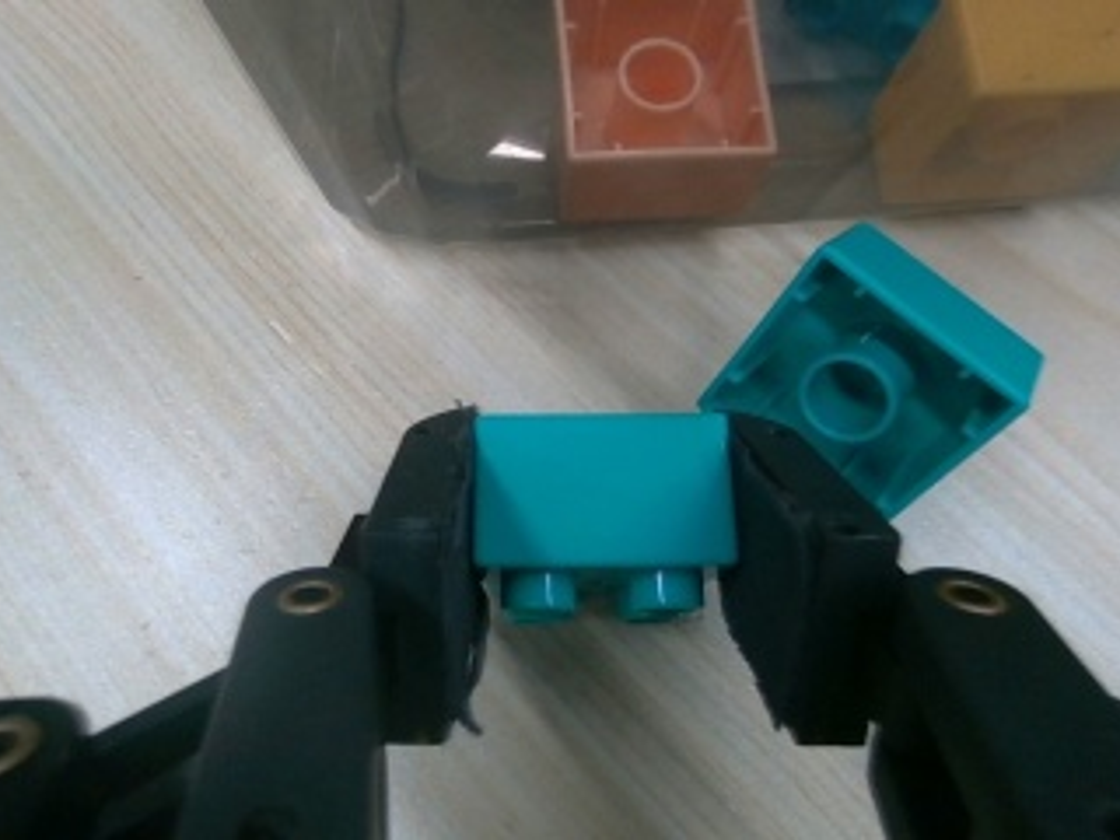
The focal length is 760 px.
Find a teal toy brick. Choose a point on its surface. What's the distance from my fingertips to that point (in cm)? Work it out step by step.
Where the fingertips would meet: pixel (590, 464), depth ≈ 11.2 cm
Teal toy brick: pixel (880, 362), depth ≈ 10.1 cm
Forward = object depth - fingertip depth = 10.1 - 11.2 = -1.1 cm
Right of the fingertips ≈ 3.8 cm
Down from the fingertips ≈ -1.4 cm
Straight-line distance = √(forward² + right² + down²) = √((-1.1)² + 3.8² + (-1.4)²) = 4.2 cm
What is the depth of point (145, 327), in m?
0.137
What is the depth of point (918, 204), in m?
0.137
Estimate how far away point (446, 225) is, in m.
0.130
